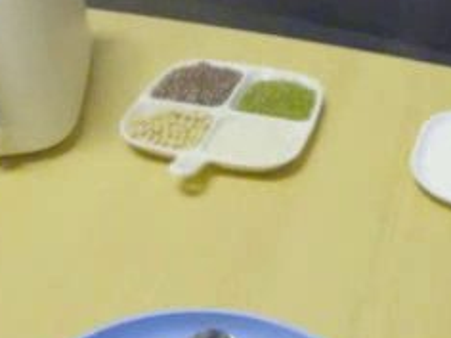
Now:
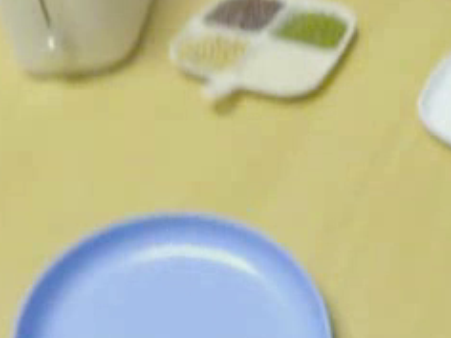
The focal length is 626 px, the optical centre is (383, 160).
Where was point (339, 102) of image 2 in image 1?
[321, 173]
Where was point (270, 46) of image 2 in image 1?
[235, 118]
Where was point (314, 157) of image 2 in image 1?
[310, 231]
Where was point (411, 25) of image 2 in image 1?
[380, 92]
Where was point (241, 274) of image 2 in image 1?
out of view
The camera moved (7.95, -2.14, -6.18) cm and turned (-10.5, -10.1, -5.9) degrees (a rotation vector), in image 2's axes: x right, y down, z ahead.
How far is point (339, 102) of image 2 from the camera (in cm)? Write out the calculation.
Match in image 1: (321, 173)
Lens distortion: too large to triangulate
Depth by eye ~ 53.9 cm
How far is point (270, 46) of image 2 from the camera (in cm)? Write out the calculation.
Match in image 1: (235, 118)
Lens distortion: too large to triangulate
Depth by eye ~ 56.4 cm
